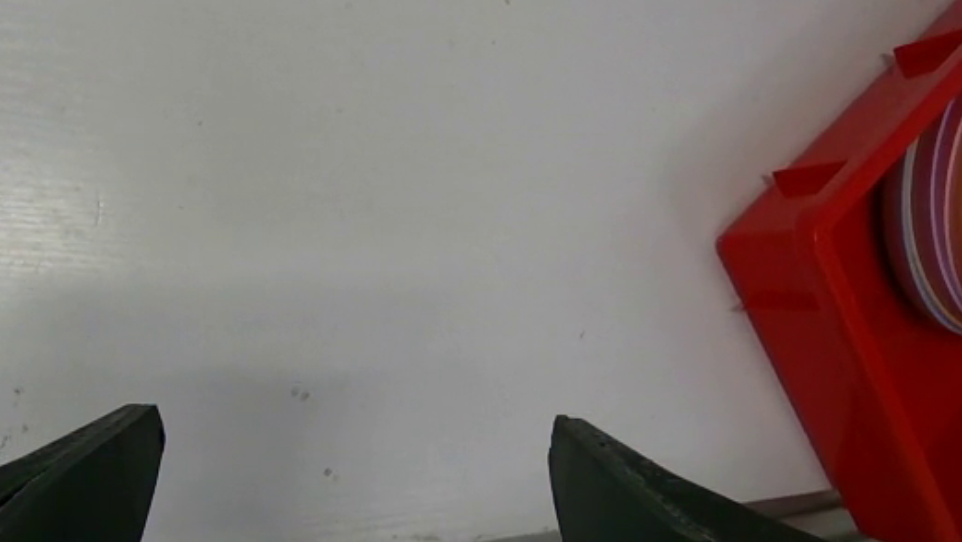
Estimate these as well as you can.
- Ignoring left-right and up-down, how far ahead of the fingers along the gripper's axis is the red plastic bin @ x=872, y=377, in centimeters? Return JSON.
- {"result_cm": 15.4}
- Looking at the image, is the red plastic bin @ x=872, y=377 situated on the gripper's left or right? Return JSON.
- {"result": "right"}
